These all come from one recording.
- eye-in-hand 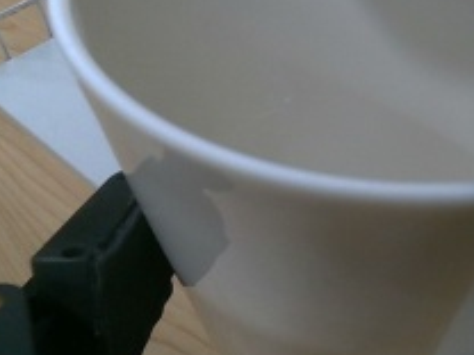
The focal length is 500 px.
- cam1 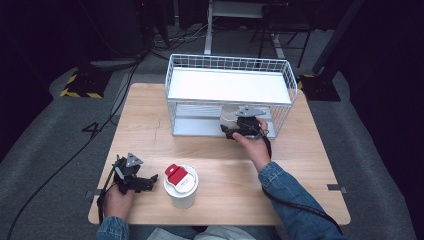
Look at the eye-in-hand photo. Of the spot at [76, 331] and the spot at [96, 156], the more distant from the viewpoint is the spot at [96, 156].
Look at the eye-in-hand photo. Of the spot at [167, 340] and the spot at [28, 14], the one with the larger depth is the spot at [28, 14].
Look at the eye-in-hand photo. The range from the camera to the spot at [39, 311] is 7.2 centimetres.
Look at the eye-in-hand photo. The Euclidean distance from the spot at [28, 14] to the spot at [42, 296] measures 28.0 centimetres.
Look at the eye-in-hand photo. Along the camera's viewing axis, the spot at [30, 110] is 23.3 centimetres out.
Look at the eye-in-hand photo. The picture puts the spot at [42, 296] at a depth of 7.1 centimetres.
